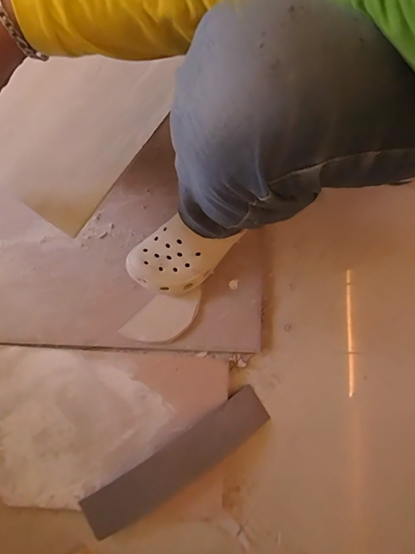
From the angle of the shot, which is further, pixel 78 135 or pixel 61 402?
pixel 61 402

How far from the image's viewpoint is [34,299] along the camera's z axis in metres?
0.62

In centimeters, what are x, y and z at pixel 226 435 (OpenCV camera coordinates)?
(3.1, 25.4, 56.8)

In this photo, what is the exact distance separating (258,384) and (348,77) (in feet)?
1.74

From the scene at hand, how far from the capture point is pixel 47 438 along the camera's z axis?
583 millimetres

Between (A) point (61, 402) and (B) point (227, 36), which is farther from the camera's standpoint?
(A) point (61, 402)

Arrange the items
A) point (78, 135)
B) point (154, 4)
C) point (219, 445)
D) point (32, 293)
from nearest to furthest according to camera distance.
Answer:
point (154, 4) → point (78, 135) → point (219, 445) → point (32, 293)

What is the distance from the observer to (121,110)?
1.494 feet

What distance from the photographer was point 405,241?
2.068 feet

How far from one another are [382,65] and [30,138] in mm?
413

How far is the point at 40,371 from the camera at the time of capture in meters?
0.61

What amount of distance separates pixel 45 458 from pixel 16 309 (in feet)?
0.83

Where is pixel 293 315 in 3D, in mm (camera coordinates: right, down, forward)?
(157, 70, 642)

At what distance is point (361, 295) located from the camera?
0.63m

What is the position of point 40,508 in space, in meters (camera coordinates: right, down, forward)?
(-0.274, 0.380, 0.580)

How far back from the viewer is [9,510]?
0.58 meters

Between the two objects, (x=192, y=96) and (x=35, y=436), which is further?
(x=35, y=436)

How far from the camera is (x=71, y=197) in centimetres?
43.4

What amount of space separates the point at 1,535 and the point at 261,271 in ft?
2.04

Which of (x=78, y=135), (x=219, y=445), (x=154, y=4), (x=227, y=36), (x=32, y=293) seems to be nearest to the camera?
(x=227, y=36)

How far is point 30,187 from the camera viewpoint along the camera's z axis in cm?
43.4

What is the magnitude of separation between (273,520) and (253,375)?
0.763ft

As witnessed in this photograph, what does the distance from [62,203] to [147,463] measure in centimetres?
42.0
